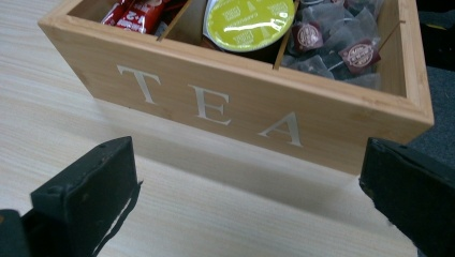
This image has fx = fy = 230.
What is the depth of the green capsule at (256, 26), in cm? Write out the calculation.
Real span ≈ 5.4 cm
Endpoints: (203, 26), (290, 26)
Span in pixels = 290 - 203 = 87 px
Distance from the camera = focal length * real span / span in pixels = 230 * 5.4 / 87 = 14.3 cm
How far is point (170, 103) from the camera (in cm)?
17.4
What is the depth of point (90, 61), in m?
0.162
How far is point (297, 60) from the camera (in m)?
0.178
